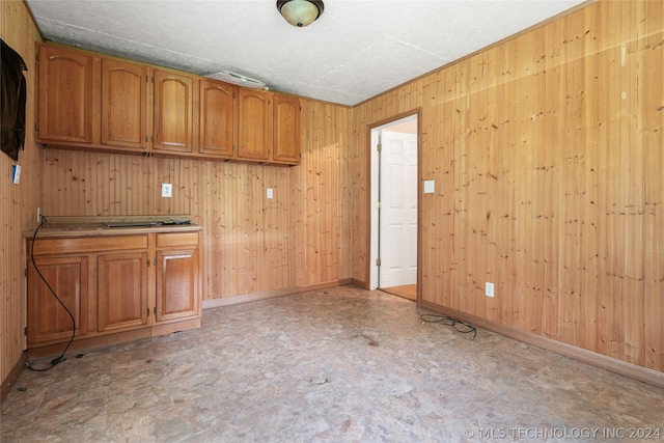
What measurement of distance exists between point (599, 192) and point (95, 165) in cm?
412

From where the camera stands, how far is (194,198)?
3523mm

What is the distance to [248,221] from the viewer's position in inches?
153

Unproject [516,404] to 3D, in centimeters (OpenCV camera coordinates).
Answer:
(104, 103, 184)

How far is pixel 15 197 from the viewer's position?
207 cm

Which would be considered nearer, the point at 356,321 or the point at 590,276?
the point at 590,276

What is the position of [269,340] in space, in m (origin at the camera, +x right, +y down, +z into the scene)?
(-0.52, 0.99, 2.71)

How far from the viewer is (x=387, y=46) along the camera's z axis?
112 inches

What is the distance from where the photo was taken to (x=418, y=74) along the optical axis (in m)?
3.46

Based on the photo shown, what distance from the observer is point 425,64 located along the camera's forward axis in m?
3.23

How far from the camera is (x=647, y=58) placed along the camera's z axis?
2.03 metres

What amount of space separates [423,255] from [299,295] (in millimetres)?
1621

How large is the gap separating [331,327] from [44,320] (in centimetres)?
218

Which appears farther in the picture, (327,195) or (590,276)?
(327,195)

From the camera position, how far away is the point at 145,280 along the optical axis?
2.68 meters

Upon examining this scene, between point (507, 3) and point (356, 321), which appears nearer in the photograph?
point (507, 3)

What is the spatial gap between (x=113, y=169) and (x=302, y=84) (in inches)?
84.8

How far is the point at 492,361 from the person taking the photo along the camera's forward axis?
2.35 meters

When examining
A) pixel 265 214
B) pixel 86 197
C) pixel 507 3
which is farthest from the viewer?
pixel 265 214

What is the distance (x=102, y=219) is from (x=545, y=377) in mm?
3805

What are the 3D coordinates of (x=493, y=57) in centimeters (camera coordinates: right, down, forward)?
(141, -143, 285)

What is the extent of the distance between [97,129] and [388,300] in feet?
11.0

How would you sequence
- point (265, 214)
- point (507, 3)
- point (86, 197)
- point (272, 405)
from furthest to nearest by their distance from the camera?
point (265, 214)
point (86, 197)
point (507, 3)
point (272, 405)
